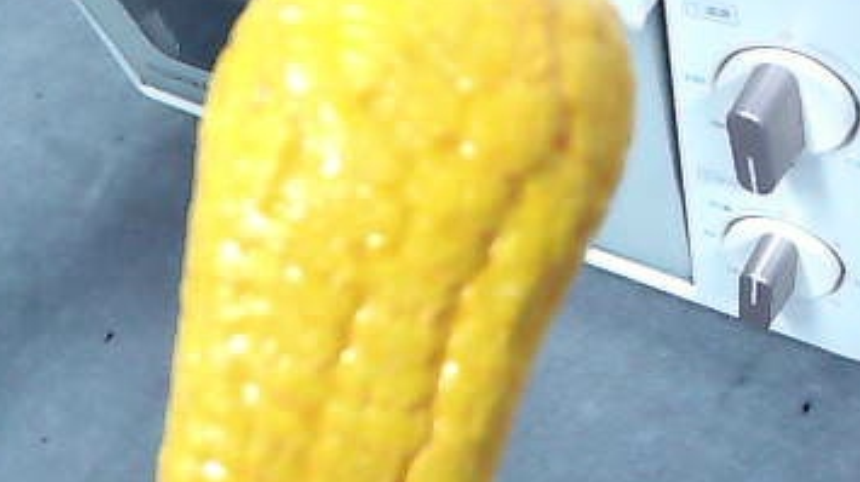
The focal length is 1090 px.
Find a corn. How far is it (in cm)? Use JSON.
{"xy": [420, 112], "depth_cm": 8.7}
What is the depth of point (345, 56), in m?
0.088
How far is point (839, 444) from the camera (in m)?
0.390
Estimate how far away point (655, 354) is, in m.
0.431
